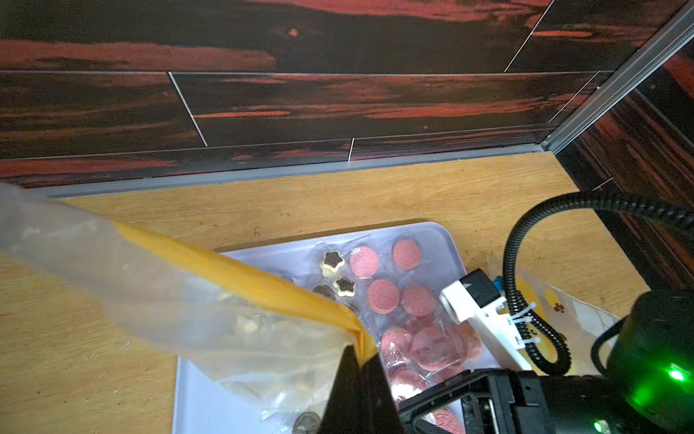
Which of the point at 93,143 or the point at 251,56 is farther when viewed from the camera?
the point at 93,143

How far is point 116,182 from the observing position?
353 mm

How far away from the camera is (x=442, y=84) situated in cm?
36.8

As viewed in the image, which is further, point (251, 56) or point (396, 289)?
point (396, 289)

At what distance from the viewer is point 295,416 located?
262 mm

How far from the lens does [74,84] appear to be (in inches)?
9.75

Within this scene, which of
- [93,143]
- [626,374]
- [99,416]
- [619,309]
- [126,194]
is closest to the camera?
[626,374]

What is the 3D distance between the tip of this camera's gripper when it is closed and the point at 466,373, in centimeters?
14.6

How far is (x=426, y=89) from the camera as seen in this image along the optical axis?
367 mm

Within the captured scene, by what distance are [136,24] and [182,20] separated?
0.039 m

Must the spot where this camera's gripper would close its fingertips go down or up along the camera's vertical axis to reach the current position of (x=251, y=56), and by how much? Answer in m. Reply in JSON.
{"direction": "up", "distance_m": 0.219}

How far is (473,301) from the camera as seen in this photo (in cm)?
22.4

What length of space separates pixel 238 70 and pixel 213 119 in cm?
7.9

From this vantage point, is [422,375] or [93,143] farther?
[93,143]

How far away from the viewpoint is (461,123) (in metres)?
0.454

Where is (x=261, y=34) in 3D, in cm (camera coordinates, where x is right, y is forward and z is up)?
(-9.8, 25.2, 18.0)

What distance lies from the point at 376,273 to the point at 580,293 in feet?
1.134

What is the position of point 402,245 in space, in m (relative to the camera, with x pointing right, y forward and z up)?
(0.072, 0.371, -0.037)

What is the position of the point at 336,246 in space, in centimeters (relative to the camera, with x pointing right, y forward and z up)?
(-2.8, 36.1, -3.7)

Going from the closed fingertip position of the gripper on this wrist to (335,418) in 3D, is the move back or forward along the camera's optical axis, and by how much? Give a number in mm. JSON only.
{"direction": "back", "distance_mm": 34}

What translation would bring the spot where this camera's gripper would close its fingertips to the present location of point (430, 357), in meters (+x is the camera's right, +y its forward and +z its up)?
(0.087, 0.189, -0.100)

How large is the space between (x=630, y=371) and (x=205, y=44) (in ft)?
1.397

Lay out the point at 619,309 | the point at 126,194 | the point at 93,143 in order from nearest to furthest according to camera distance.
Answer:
1. the point at 93,143
2. the point at 126,194
3. the point at 619,309

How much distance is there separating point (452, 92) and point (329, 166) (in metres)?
0.230

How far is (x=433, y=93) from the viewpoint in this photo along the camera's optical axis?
376 millimetres

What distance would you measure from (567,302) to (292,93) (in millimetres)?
471

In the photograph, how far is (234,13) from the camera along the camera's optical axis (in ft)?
0.761
